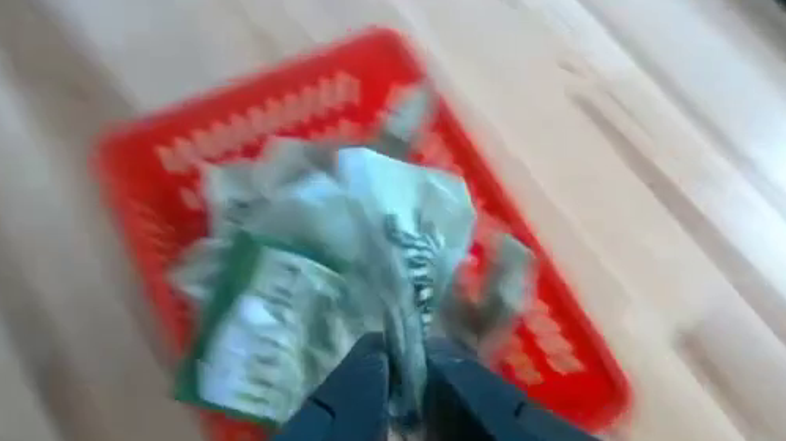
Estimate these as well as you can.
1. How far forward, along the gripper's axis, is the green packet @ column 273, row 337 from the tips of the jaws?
Looks like 30 mm.
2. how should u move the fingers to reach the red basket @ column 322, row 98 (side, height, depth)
Should be 25 mm to the left, 47 mm up and 107 mm forward.
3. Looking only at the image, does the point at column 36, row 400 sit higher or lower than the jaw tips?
In the image, the point at column 36, row 400 appears lower than the jaw tips.
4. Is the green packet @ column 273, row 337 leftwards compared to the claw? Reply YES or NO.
YES
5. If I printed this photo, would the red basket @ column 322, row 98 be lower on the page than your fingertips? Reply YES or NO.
NO.
